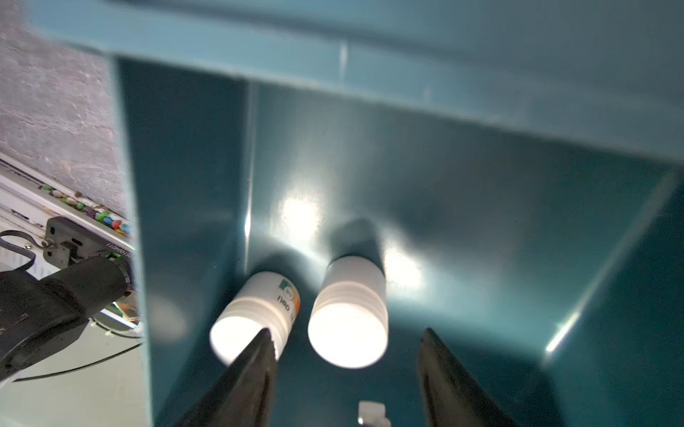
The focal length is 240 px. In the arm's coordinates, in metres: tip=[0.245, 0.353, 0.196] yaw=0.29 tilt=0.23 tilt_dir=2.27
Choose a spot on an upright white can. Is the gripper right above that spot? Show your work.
Upright white can: at (348, 314)
Where the gripper would land: (345, 329)
Gap right in the picture ≈ 0.001 m
Gap up in the picture ≈ 0.007 m
Picture right, in the arm's axes = (cos(yaw), sin(yaw)) = (cos(0.29), sin(0.29)) = (0.958, 0.286)
Picture up, in the arm's axes = (-sin(yaw), cos(yaw)) = (-0.286, 0.958)
Move = gap right · picture right + gap up · picture up = 0.001 · (0.958, 0.286) + 0.007 · (-0.286, 0.958) = (-0.001, 0.007) m
Goal = tip + move = (0.245, 0.353) + (-0.001, 0.007) = (0.244, 0.360) m
Length of the move = √((-0.001)² + 0.007²) = 0.007 m
Lined up (within 0.02 m)? 0.007 < 0.02, so yes
